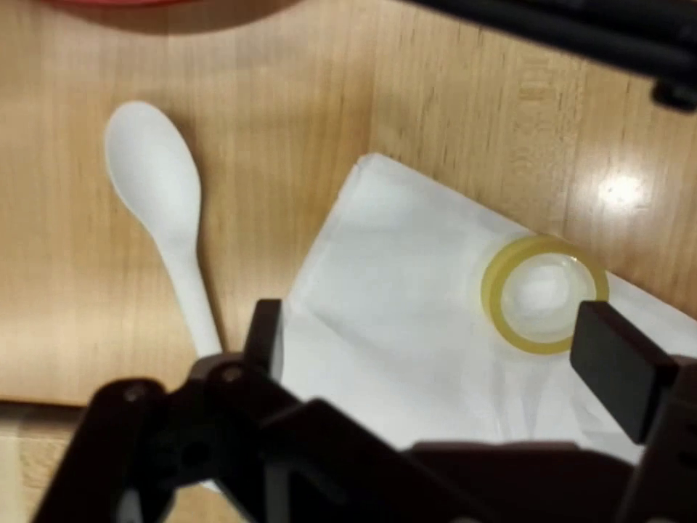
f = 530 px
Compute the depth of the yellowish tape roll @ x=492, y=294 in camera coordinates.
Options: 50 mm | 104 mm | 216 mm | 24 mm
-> 216 mm
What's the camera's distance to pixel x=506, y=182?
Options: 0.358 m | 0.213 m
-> 0.213 m
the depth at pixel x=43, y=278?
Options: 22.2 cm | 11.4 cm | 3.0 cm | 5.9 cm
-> 22.2 cm
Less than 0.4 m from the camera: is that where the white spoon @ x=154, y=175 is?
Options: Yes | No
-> Yes
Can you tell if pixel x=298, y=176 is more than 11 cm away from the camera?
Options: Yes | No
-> Yes
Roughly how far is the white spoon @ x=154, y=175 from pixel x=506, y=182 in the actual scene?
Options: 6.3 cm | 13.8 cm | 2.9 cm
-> 13.8 cm
